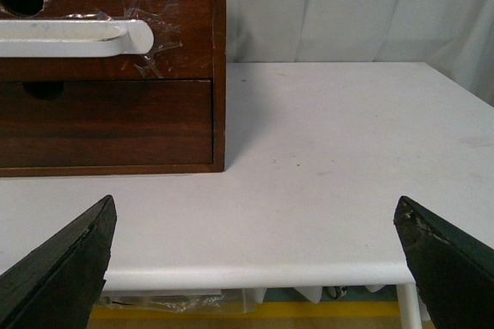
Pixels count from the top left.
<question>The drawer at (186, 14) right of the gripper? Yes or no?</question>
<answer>no</answer>
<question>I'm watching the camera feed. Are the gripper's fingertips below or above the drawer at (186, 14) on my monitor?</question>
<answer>below</answer>
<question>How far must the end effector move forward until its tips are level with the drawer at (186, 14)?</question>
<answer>230 mm</answer>
